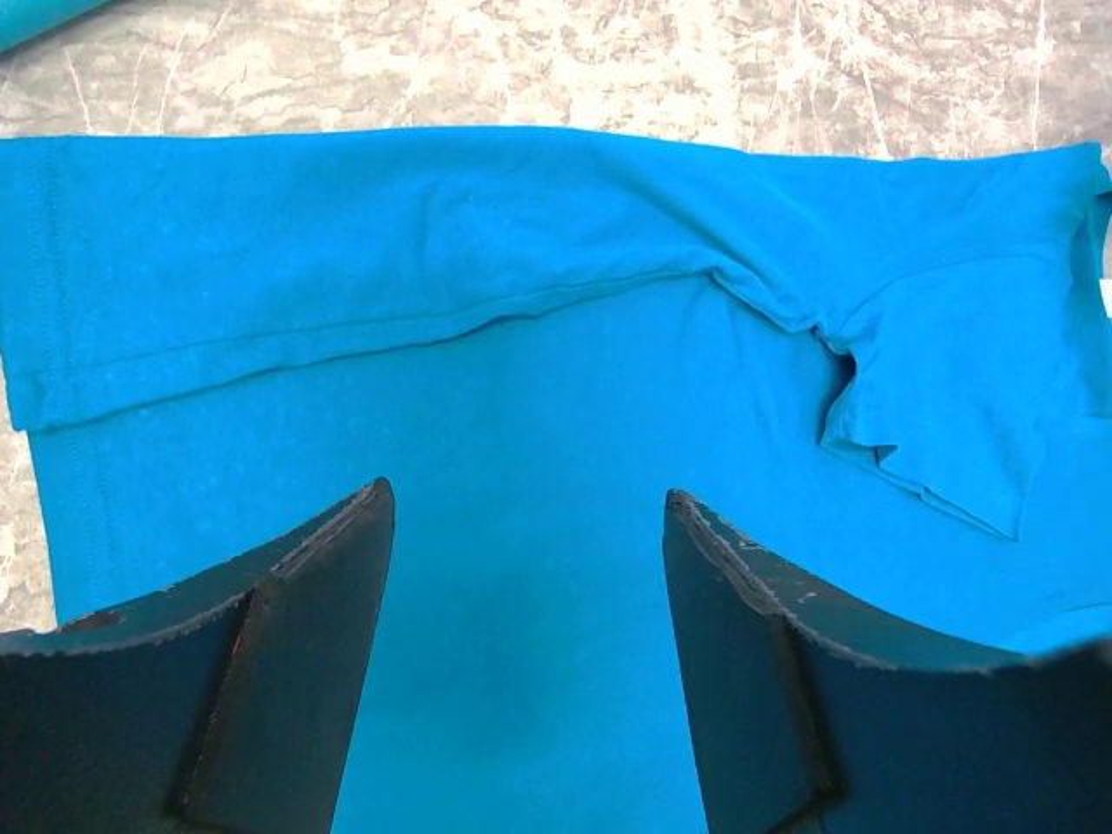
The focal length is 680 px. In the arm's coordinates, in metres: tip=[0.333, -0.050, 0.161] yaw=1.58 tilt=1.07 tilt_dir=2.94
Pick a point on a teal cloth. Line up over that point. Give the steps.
Teal cloth: at (546, 329)
Going straight down, the gripper lands at: (418, 510)
Error right in the image ≈ 0.054 m
Error up in the image ≈ 0.083 m
Image right, in the arm's axes = (cos(yaw), sin(yaw)) = (cos(1.58), sin(1.58)) = (-0.009, 1.000)
Image up, in the arm's axes = (-sin(yaw), cos(yaw)) = (-1.000, -0.009)
Move = error right × image right + error up × image up = 0.054 × (-0.009, 1.000) + 0.083 × (-1.000, -0.009) = (-0.083, 0.053) m
New position = tip + move = (0.333, -0.050) + (-0.083, 0.053) = (0.250, 0.003) m
Distance to move = √((-0.083)² + 0.053²) = 0.098 m
Lined up already (within 0.02 m)? 0.098 ≥ 0.02, so no
